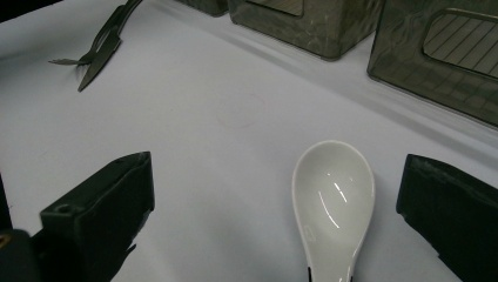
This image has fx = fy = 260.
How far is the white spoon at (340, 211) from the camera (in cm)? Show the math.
Real span ≈ 4.0 cm
Edges: (294, 211), (372, 211)
Span in the image = 372 − 294 = 78 px
Distance from the camera = focal length × real span / span in the image = 260 × 4.0 / 78 = 13.3 cm
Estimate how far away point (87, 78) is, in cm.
27.1
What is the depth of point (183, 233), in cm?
14.7
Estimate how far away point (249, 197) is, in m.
0.155
